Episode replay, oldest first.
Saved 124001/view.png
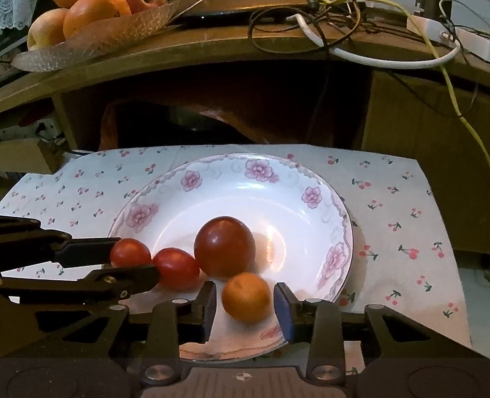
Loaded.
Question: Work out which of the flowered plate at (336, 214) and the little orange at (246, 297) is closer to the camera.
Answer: Between the little orange at (246, 297) and the flowered plate at (336, 214), the nearer to the camera turns out to be the little orange.

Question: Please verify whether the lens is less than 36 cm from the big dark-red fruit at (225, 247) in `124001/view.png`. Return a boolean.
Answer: true

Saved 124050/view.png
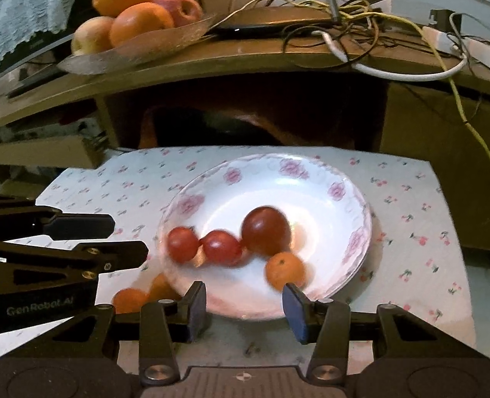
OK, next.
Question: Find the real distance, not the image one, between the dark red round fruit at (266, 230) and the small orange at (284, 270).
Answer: The estimated distance from the small orange at (284, 270) to the dark red round fruit at (266, 230) is 3.5 cm.

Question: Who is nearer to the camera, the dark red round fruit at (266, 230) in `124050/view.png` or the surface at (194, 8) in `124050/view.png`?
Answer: Depth-wise, of the dark red round fruit at (266, 230) in `124050/view.png` and the surface at (194, 8) in `124050/view.png`, the nearer is the dark red round fruit at (266, 230) in `124050/view.png`.

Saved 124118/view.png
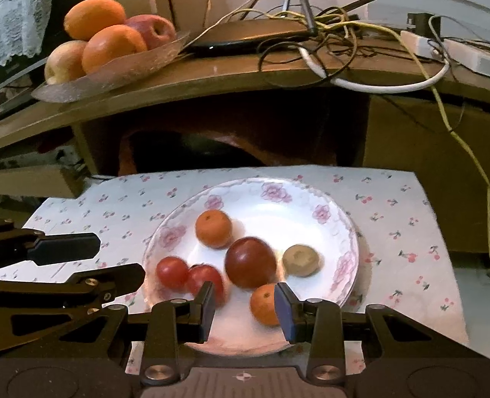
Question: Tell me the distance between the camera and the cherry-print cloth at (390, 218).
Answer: The range from the camera to the cherry-print cloth at (390, 218) is 26.7 cm.

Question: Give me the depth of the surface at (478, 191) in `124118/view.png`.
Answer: The surface at (478, 191) in `124118/view.png` is at a depth of 29.2 cm.

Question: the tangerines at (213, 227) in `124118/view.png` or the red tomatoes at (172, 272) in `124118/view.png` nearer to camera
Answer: From the camera's viewpoint, the closer of the tangerines at (213, 227) in `124118/view.png` and the red tomatoes at (172, 272) in `124118/view.png` is the red tomatoes.

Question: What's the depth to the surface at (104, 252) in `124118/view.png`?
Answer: The image puts the surface at (104, 252) in `124118/view.png` at a depth of 29.7 cm.

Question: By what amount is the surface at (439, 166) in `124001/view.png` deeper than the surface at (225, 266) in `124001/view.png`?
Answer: Depth-wise, the surface at (439, 166) in `124001/view.png` exceeds the surface at (225, 266) in `124001/view.png` by 9.9 cm.

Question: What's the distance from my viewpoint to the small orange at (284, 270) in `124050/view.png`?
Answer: The depth of the small orange at (284, 270) in `124050/view.png` is 20.0 cm.

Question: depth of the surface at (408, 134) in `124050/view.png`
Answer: The depth of the surface at (408, 134) in `124050/view.png` is 30.5 cm.

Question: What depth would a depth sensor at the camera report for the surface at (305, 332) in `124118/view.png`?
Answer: The image puts the surface at (305, 332) in `124118/view.png` at a depth of 9.0 cm.

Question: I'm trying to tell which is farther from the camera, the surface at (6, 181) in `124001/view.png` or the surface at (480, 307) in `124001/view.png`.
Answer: Given the surface at (6, 181) in `124001/view.png` and the surface at (480, 307) in `124001/view.png`, the farther one from the lens is the surface at (6, 181) in `124001/view.png`.

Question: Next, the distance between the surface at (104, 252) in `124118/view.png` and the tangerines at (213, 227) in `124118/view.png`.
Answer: Going straight from the surface at (104, 252) in `124118/view.png` to the tangerines at (213, 227) in `124118/view.png` covers 14.4 cm.

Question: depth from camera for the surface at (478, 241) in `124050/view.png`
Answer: Looking through the camera, the surface at (478, 241) in `124050/view.png` is about 35.0 cm away.

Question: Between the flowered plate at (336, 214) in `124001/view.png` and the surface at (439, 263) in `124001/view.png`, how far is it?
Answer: Going straight from the surface at (439, 263) in `124001/view.png` to the flowered plate at (336, 214) in `124001/view.png` covers 9.9 cm.

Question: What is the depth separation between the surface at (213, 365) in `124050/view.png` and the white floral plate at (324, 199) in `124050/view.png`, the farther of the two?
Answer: How much farther the white floral plate at (324, 199) in `124050/view.png` is than the surface at (213, 365) in `124050/view.png` from the camera: 8.8 cm.

